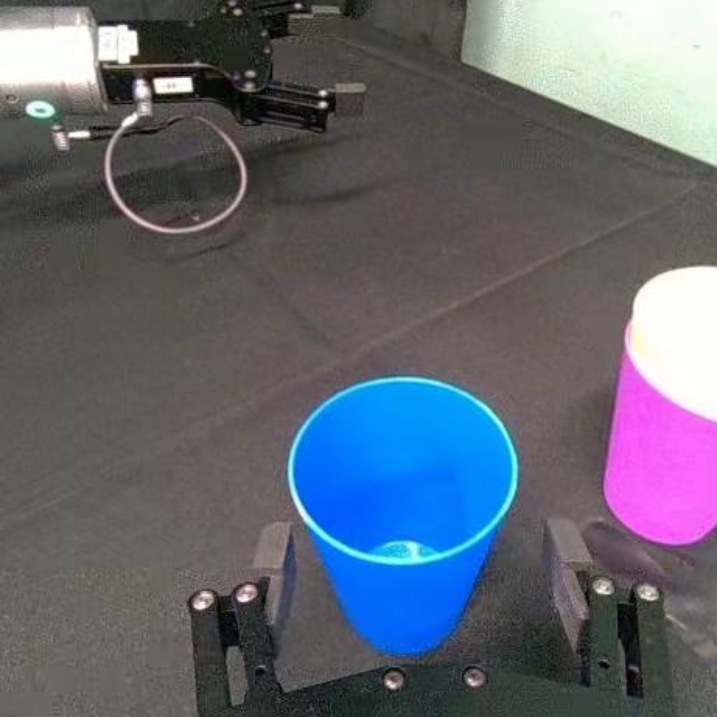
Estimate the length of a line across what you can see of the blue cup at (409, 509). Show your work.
Real size ≈ 5.9 cm
Edge pixels: (318, 550), (517, 461)
Size in pixels = √((517 - 318)² + (550 - 461)²) = 218 px
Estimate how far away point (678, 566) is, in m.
0.231
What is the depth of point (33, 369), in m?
0.321
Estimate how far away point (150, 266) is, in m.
0.389
